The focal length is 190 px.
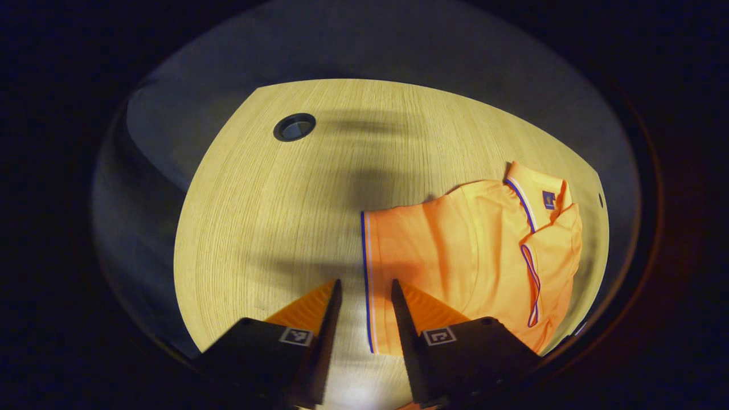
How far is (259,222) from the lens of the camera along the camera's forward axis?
16.2 centimetres

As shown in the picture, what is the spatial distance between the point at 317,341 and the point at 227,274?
14.5 cm

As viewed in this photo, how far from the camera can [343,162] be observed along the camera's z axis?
185mm

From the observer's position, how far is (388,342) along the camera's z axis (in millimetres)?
124

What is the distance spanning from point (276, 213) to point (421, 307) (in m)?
0.16

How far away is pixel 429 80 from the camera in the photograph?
223mm

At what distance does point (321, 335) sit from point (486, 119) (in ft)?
1.21

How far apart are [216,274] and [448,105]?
0.42 m

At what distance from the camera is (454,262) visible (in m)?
0.15

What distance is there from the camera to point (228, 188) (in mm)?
175

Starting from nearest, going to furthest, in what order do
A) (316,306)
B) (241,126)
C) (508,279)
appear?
(316,306) < (508,279) < (241,126)

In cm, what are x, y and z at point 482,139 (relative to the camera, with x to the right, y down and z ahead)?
(16.8, -11.3, 20.3)

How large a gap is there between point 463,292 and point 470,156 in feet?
0.58

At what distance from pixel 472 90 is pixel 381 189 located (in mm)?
290

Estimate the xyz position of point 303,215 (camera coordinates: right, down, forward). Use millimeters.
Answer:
(-57, 7, 165)

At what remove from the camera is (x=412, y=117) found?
8.35 inches

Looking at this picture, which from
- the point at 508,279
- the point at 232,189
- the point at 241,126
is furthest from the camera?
the point at 241,126

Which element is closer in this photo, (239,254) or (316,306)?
(316,306)

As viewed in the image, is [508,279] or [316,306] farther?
[508,279]

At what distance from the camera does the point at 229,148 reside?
196 millimetres

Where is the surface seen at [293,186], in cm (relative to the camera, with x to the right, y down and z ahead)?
(-7.3, -2.7, 17.6)

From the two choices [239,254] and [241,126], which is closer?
[239,254]

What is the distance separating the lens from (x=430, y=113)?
0.22m
